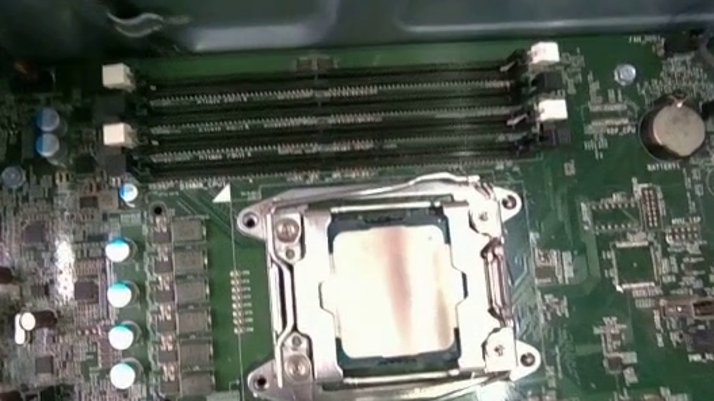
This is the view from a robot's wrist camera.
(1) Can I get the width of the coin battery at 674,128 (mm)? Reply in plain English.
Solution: To fit around the coin battery at 674,128, the fingers should spread 24 mm.
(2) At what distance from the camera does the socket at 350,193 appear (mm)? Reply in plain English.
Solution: Seen from the camera, the socket at 350,193 lies at a depth of 189 mm.
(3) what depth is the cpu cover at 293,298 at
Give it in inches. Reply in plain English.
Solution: Along the camera's viewing axis, the cpu cover at 293,298 is 7.2 in out.
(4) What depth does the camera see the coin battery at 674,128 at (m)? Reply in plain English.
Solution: The distance between the lens and the coin battery at 674,128 is 0.196 m.
